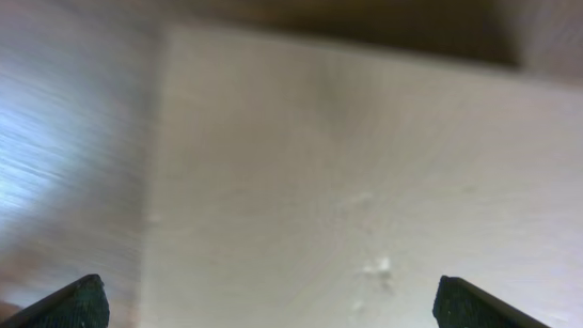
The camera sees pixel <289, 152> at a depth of 5.0 inches.
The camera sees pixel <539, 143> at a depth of 4.9 inches.
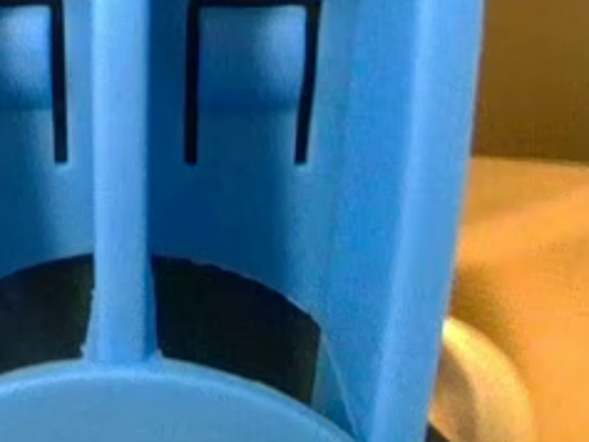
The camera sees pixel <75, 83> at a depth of 2.7 inches.
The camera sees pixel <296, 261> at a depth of 3.1 inches.
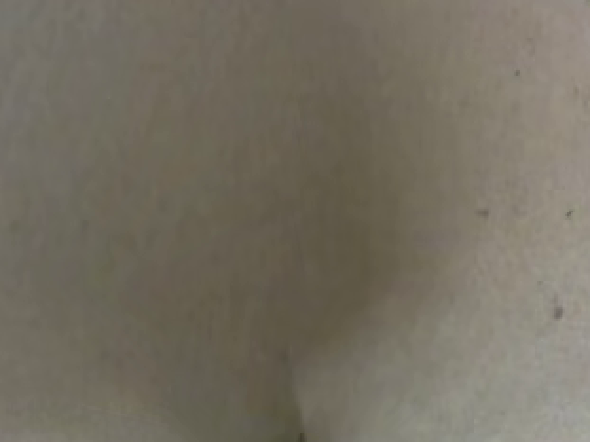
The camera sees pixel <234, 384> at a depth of 3.8 inches.
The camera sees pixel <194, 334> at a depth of 3.8 inches.
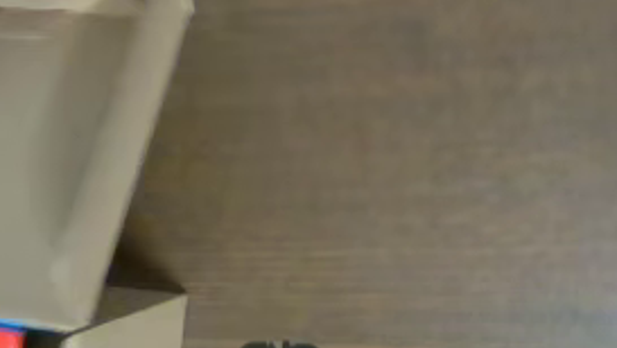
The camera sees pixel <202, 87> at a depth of 13.0 inches.
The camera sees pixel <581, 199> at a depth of 11.8 inches.
